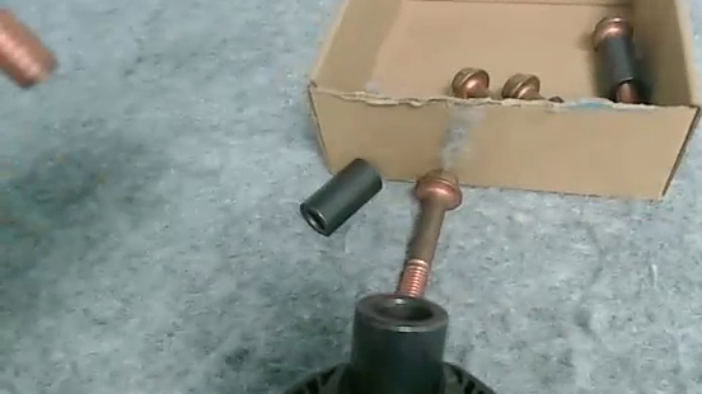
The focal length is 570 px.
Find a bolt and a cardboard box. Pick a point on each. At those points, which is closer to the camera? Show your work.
Bolt: at (471, 83), depth ≈ 27.5 cm
Cardboard box: at (413, 23), depth ≈ 33.6 cm
Comparison: 27.5 < 33.6
Answer: bolt
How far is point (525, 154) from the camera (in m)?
0.239
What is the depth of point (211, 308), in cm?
23.1
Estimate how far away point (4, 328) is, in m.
0.231
